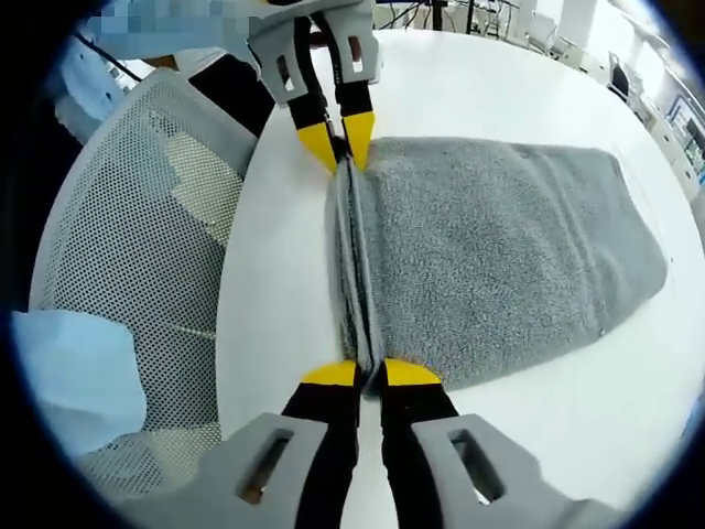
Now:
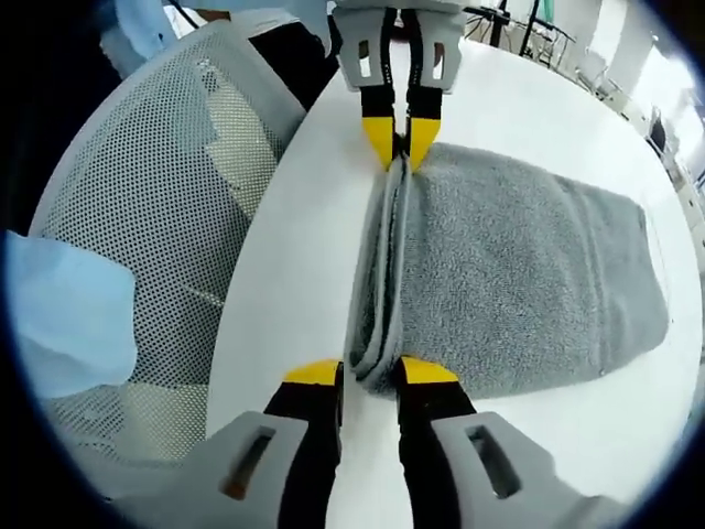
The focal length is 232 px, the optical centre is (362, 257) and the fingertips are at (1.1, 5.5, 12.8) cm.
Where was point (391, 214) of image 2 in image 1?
[349, 220]
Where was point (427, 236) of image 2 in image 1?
[385, 235]
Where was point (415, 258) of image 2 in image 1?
[379, 259]
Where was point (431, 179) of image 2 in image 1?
[380, 176]
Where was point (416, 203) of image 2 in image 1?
[372, 205]
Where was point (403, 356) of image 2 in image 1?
[385, 358]
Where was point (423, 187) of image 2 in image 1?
[375, 188]
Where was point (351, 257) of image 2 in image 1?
[320, 269]
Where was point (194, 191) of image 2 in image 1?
[169, 234]
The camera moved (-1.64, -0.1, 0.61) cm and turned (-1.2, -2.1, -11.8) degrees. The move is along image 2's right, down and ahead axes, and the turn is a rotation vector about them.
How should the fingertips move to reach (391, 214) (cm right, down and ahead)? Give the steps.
Same point in image 1: (349, 220)
Lens distortion: small
With the camera's turn undone = (349, 220) rotated by (1.2, 2.1, 11.8) degrees = (366, 214)
Parallax in x = 366 - 391 = -25 px
Pixels from centre = 366 - 362 = 4 px
Depth = (focal length * move right - pixels from centre * move ahead) / parallax = (232 * (-1.64) - 4 * 0.61) / (-25) = (-380.48 - 2.44) / (-25) = -382.92 / (-25) = 15.3 cm
Right of the camera = (x - centre x) * depth / focal length = (391 - 362) * 15.3 / 232 = 1.9 cm
Down from the camera = (y - centre y) * depth / focal length = (214 - 257) * 15.3 / 232 = -2.8 cm
From the fingertips = (right, down, depth) - fingertips = (1.9, -2.8, 15.3) - (1.1, 5.5, 12.8) = (0.8, -8.3, 2.5) cm
Between the fingers? no
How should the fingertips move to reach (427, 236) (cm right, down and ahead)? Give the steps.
Same point in image 1: (385, 235)
Lens distortion: too large to triangulate
Depth by eye ~ 13.7 cm
Right of the camera ~ 4.0 cm
Down from the camera ~ -1.3 cm
From the fingertips = (right, down, depth) - fingertips = (4.0, -1.3, 13.7) - (1.1, 5.5, 12.8) = (2.9, -6.8, 0.9) cm
Between the fingers? no
